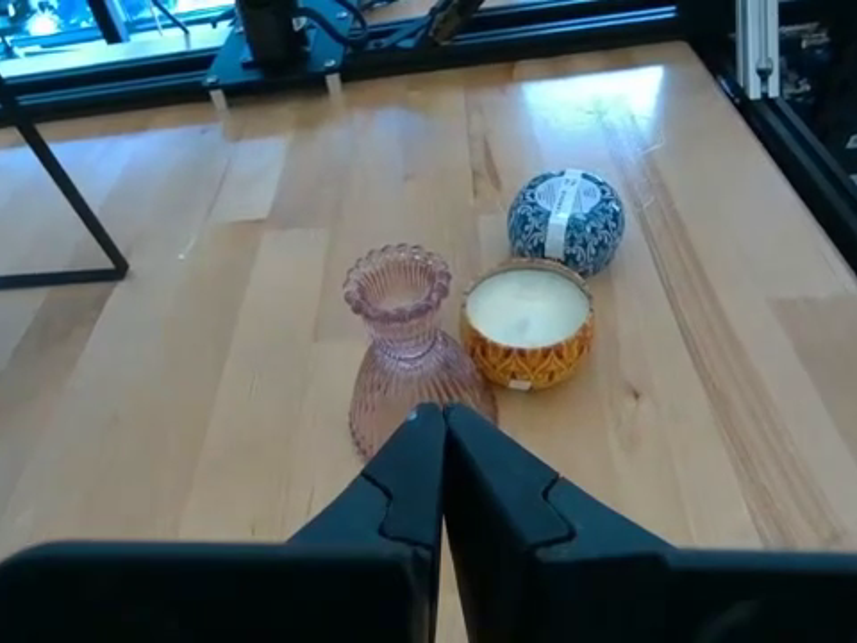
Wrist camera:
The pinkish holder located at (397, 349) closer than 2 in to the fingertips? Answer yes or no.
No.
The patterned bowl located at (525, 329) closer than 3.1 in to the fingertips? Answer yes or no.
No.
